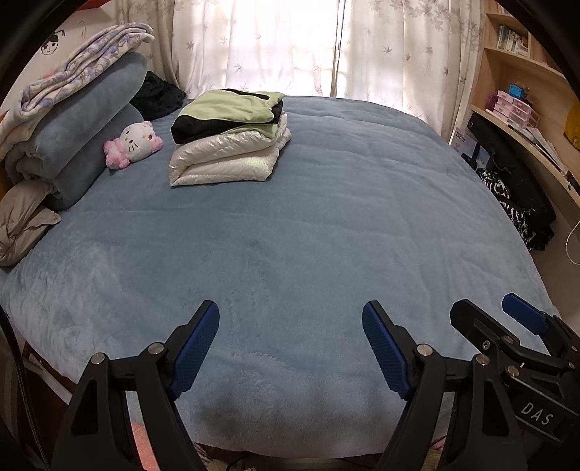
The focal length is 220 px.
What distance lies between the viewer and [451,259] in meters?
0.377

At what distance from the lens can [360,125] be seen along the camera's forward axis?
786 millimetres

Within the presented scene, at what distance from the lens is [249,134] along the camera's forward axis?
17.25 inches

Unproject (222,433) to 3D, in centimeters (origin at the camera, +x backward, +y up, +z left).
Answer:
(-20.0, -23.8, 8.3)

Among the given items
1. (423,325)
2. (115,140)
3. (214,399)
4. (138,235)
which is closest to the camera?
(214,399)

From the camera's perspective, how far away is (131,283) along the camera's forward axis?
1.116 feet

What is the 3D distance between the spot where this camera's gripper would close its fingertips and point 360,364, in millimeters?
216

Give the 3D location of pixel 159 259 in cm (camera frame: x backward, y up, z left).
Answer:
(-37.8, -2.6, 24.8)

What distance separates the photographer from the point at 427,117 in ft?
3.135

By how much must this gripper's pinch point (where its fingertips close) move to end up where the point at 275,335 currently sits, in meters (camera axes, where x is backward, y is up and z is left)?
(-0.169, -0.092, 0.018)

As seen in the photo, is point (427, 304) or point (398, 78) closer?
point (427, 304)

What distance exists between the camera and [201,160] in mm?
467

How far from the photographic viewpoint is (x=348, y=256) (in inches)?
15.22

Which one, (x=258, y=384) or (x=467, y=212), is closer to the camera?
(x=258, y=384)

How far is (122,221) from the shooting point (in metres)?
0.446

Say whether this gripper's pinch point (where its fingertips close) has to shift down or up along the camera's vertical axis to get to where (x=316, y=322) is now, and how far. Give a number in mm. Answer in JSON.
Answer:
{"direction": "down", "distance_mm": 78}

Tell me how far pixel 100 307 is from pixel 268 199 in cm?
42.2

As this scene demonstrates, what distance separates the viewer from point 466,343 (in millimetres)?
269

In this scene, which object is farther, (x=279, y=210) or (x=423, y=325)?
(x=279, y=210)

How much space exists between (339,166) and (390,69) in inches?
35.90

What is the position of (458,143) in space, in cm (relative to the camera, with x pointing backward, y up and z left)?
(-96.9, 63.5, -104.8)

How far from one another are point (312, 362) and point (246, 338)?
0.097 metres

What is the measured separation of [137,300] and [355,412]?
1.259 ft

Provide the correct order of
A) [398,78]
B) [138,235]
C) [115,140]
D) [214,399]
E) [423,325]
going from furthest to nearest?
[398,78] → [115,140] → [138,235] → [423,325] → [214,399]

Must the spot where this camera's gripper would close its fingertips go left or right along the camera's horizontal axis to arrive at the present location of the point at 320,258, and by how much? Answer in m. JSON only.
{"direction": "right", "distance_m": 0.055}

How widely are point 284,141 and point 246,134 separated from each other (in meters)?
0.155

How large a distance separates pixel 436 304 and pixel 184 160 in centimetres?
60.8
